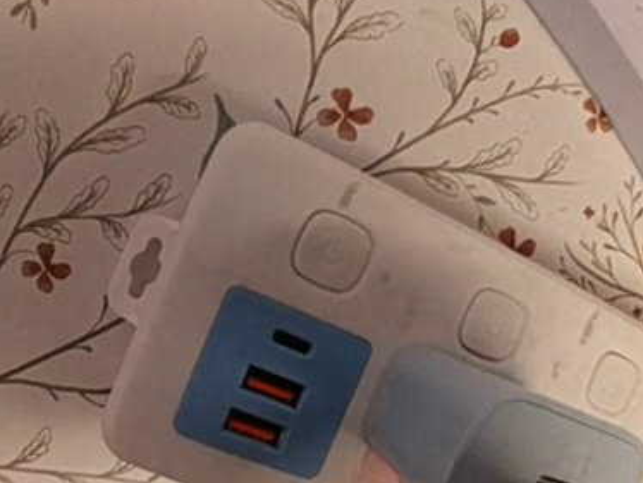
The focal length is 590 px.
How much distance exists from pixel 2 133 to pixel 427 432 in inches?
4.90

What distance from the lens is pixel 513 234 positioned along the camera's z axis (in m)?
0.164

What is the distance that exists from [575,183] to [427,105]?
5.3cm

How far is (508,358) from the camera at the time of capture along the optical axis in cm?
13.1

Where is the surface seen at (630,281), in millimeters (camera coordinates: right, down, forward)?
(101, 12, 173)

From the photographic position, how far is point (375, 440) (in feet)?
0.394

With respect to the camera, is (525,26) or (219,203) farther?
(525,26)

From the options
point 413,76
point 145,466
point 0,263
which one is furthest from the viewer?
point 413,76

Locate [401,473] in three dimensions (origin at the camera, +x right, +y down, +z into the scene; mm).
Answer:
(15, 44, 104)

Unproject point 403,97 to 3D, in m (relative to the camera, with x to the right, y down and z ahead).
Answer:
(0.022, -0.040, 0.157)

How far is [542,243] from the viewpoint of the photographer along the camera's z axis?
0.166m

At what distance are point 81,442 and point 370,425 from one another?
77 millimetres

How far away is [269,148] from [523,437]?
0.074m

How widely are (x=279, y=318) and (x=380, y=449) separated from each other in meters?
0.035

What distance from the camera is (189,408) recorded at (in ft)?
0.380

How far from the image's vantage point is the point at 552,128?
167 mm

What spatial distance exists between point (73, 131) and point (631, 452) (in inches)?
5.71

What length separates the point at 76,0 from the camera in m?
0.139

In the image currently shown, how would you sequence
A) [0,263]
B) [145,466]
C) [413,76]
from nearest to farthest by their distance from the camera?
1. [145,466]
2. [0,263]
3. [413,76]

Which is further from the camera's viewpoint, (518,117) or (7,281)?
(518,117)

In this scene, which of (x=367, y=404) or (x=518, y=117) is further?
(x=518, y=117)

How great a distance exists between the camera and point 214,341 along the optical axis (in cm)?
11.7

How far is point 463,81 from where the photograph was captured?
0.527 ft
